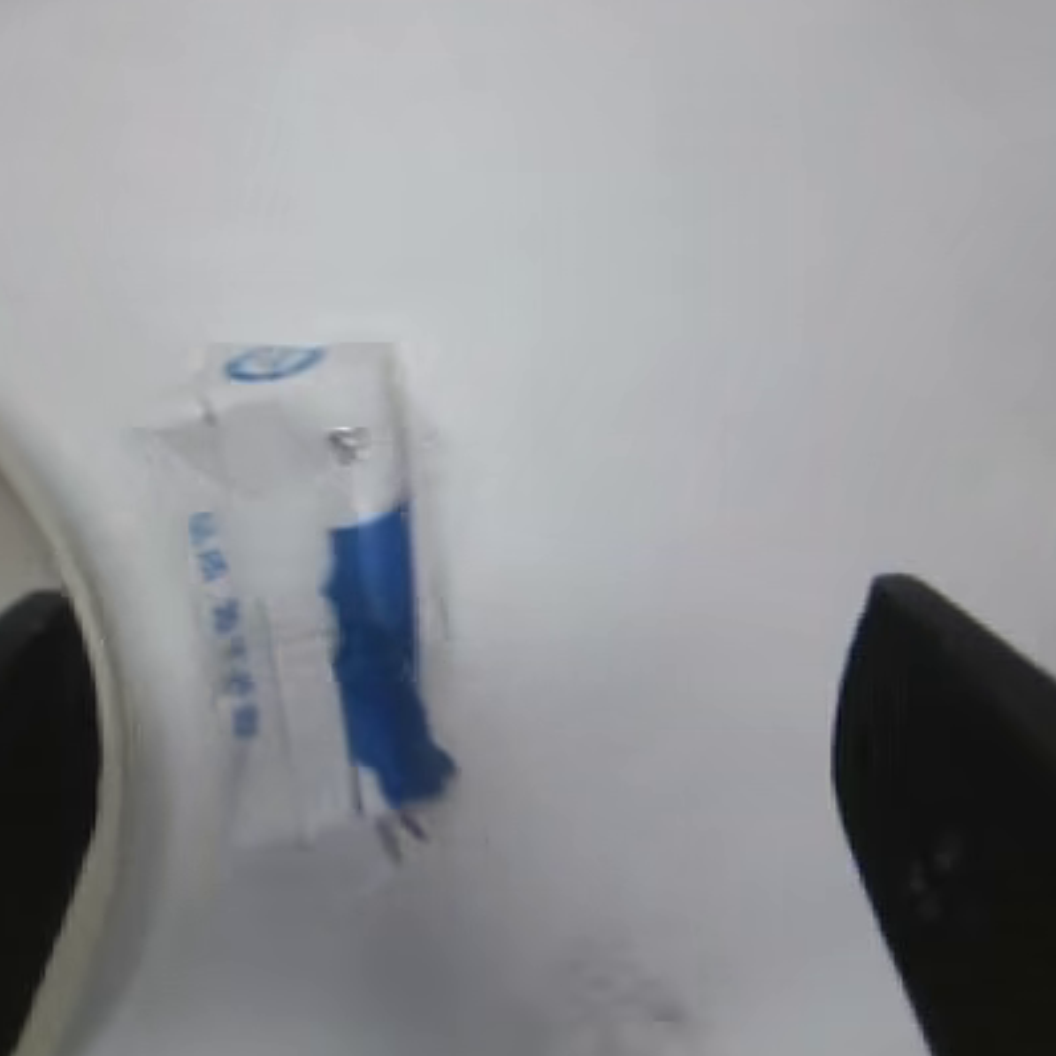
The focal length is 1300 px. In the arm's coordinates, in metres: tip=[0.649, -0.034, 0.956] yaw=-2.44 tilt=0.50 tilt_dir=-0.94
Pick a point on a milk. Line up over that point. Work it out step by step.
Milk: pixel (309, 600)
Where the gripper would land: (436, 587)
Error right in the picture ≈ -0.028 m
Error up in the picture ≈ -0.002 m
Picture right, in the arm's axes = (cos(yaw), sin(yaw)) = (cos(-2.44), sin(-2.44)) = (-0.764, -0.645)
Picture up, in the arm's axes = (-sin(yaw), cos(yaw)) = (0.645, -0.764)
Move = error right · picture right + error up · picture up = -0.028 · (-0.764, -0.645) + (-0.002) · (0.645, -0.764) = (0.020, 0.020) m
New position = tip + move = (0.649, -0.034) + (0.020, 0.020) = (0.669, -0.014) m
Length of the move = √(0.020² + 0.020²) = 0.028 m
Lined up already (within 0.02 m)? 0.028 ≥ 0.02, so no
